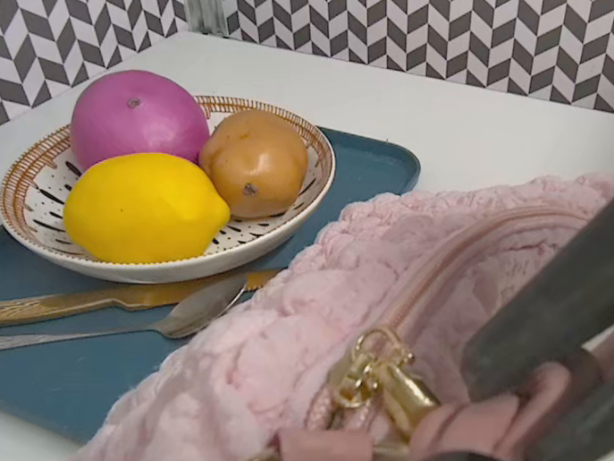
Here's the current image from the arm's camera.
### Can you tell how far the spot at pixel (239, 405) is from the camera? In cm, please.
11.9

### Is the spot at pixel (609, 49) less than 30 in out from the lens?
yes

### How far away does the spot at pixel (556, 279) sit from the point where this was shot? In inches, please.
3.3

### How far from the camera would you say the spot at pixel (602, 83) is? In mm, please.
573

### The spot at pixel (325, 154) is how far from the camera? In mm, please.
394

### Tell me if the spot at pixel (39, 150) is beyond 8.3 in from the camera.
yes

